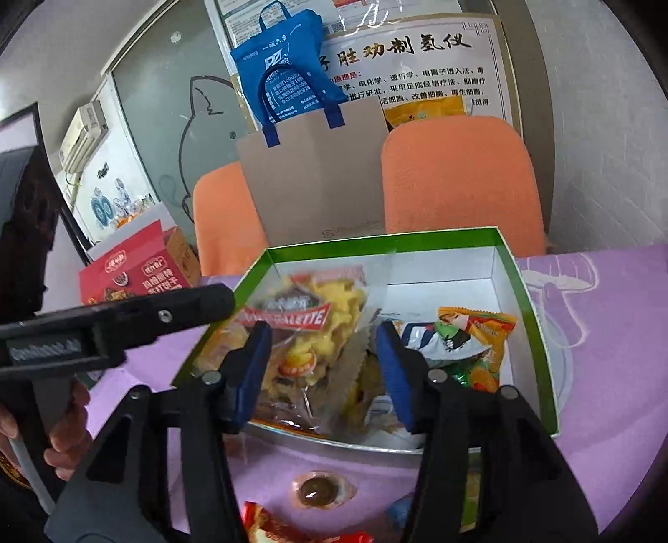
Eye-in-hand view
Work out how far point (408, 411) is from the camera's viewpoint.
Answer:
About 2.7in
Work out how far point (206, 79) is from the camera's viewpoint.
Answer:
About 31.4in
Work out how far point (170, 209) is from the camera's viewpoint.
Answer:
About 52.6in
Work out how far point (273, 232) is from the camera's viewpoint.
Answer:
About 30.6in
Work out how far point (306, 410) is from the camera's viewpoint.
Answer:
About 5.2in
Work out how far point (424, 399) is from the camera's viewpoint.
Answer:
About 2.7in
